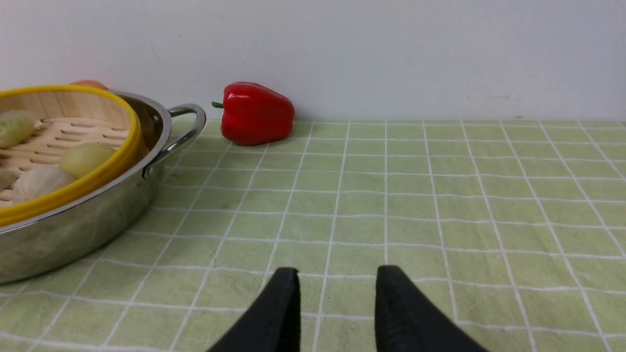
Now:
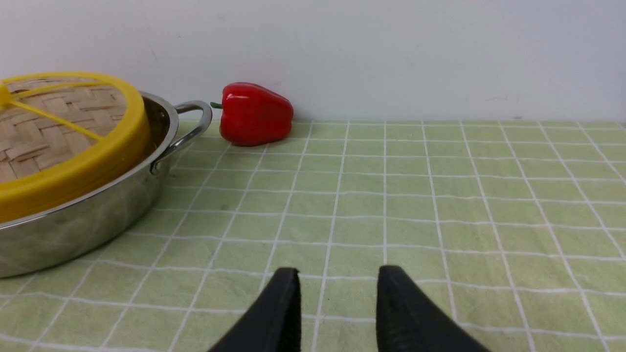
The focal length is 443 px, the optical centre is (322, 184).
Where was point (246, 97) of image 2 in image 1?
[247, 96]
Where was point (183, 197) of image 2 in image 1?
[184, 196]
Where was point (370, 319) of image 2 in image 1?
[371, 318]
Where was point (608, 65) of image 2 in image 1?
[609, 64]
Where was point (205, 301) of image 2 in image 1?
[206, 300]
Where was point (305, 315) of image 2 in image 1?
[306, 313]
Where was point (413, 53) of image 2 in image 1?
[414, 52]
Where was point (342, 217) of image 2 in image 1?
[343, 216]
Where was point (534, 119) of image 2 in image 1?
[535, 118]
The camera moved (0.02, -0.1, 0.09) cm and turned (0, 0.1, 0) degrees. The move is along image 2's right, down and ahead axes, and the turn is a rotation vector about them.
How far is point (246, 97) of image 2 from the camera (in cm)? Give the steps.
Same point in image 1: (247, 96)
Lens distortion: small
With the camera's turn undone = (247, 96) rotated by (0, -0.1, 0) degrees = (246, 96)
Disparity in y = 96 - 97 = -1 px, too small to triangulate
Depth ≈ 50.8 cm
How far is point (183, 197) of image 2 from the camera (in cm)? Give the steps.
Same point in image 1: (184, 196)
Lens distortion: small
With the camera's turn undone = (184, 196) rotated by (0, -0.1, 0) degrees = (183, 196)
Disparity in y = 196 - 197 = -1 px, too small to triangulate
Depth ≈ 45.4 cm
